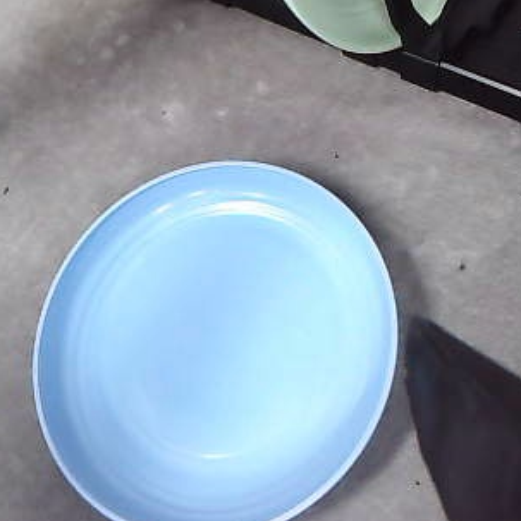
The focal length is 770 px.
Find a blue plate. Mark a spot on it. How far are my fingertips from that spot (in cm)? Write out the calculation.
Where the fingertips would meet: pixel (193, 345), depth: about 12.3 cm
Blue plate: pixel (214, 360), depth: about 40.9 cm
Forward = object depth - fingertip depth = 40.9 - 12.3 = 28.6 cm
Right of the fingertips: about 1.3 cm
Down from the fingertips: about 7.7 cm
Distance = sqrt(forward^2 + right^2 + down^2) = sqrt(28.6^2 + 1.3^2 + 7.7^2) = 29.6 cm
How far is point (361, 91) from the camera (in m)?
0.470
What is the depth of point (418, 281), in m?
0.402
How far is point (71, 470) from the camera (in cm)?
39.0
